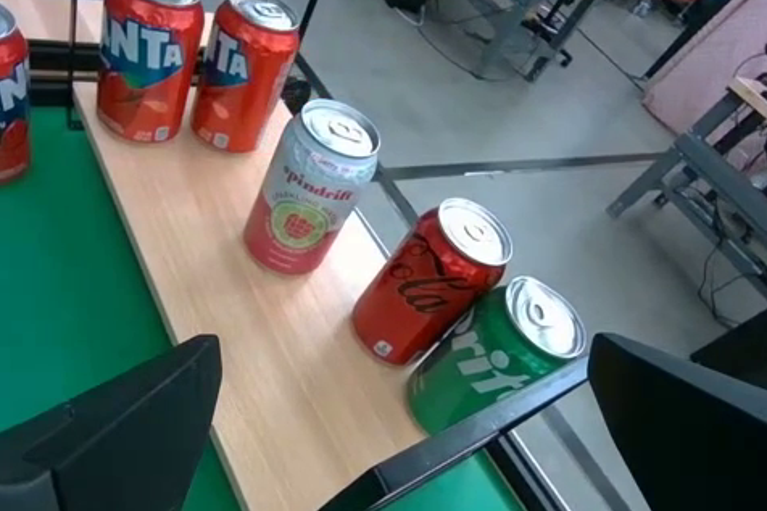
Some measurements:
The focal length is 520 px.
Reading the scene left to right like a line of text, which comes first, the pale can at pixel (306, 187) or the red cola can at pixel (431, 284)?
Options: the red cola can | the pale can
the pale can
If the robot must leave behind whichever item appears nearer the top of the photo, which of the green Sprite can at pixel (492, 365) or the red cola can at pixel (431, 284) does it take?
Options: the green Sprite can | the red cola can
the green Sprite can
Would pushing the pale can at pixel (306, 187) away from the green Sprite can at pixel (492, 365) send it rightward in this image?
Options: no | yes
no
